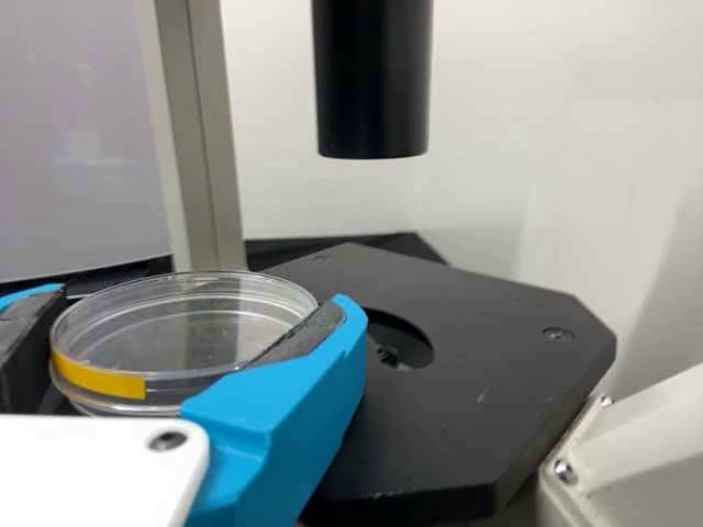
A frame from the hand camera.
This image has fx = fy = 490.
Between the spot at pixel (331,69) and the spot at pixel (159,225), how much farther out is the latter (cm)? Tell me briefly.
27 centimeters behind.
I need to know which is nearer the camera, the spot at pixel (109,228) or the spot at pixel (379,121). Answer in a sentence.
The closer one is the spot at pixel (379,121).
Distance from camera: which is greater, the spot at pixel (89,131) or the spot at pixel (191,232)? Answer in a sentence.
The spot at pixel (89,131) is farther.
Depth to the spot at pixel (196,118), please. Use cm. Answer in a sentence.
It's 30 centimeters away.
